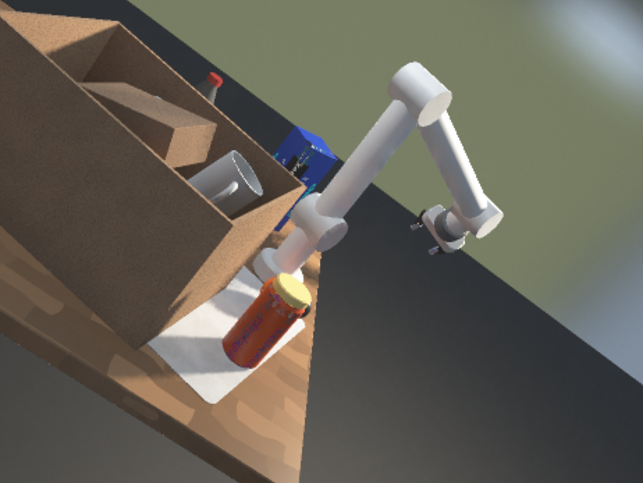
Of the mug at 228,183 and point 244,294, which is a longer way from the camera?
Point 244,294 is farther.
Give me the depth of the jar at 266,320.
The camera is 42.7 inches from the jar at 266,320.
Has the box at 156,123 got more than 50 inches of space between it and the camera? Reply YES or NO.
NO
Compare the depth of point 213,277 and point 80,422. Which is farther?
Point 80,422 is deeper.
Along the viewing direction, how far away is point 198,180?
Close to 44.0 inches.
